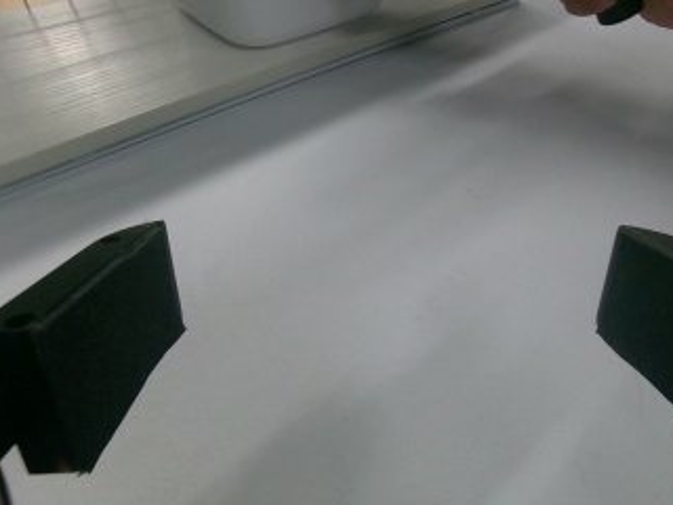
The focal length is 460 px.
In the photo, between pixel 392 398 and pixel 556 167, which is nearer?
pixel 392 398

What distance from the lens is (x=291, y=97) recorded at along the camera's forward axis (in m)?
0.263

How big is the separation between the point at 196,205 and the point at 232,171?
0.026m

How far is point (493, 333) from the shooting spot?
6.43 inches

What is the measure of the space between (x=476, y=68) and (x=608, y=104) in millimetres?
83

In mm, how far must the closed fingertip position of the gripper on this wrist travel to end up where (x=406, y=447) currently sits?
63

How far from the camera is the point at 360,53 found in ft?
0.941

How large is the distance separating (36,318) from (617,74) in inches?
13.45

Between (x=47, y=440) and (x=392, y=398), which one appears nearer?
(x=47, y=440)

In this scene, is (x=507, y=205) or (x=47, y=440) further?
(x=507, y=205)

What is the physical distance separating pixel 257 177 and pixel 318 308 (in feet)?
0.259

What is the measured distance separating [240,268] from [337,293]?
0.131 ft

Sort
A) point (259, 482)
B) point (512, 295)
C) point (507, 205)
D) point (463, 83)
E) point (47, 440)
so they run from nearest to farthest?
1. point (47, 440)
2. point (259, 482)
3. point (512, 295)
4. point (507, 205)
5. point (463, 83)

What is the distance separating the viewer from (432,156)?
0.230 meters

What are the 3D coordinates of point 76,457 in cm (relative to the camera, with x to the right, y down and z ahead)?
(-3.7, 2.9, 6.6)

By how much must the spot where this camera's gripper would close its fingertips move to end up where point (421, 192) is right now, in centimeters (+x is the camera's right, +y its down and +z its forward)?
(2.5, -3.0, 10.1)

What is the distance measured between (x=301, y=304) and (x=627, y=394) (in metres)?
0.117

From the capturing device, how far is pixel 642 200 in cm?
21.0

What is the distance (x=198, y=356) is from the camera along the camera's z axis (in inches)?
6.18

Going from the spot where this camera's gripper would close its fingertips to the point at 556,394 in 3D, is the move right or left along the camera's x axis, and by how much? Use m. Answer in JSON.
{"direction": "right", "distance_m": 0.058}

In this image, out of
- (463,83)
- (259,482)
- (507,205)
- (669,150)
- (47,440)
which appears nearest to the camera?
(47,440)

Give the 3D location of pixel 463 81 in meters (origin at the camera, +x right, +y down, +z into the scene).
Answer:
(0.079, -0.106, 0.278)

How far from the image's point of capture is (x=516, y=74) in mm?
285

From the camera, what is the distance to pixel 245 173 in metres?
0.219

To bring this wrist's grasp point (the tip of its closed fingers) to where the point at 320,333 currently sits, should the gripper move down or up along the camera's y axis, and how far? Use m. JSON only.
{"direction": "down", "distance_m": 0.027}

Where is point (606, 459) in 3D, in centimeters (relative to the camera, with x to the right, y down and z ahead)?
(8.2, 6.3, 13.5)

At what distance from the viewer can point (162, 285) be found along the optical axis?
8.9 cm
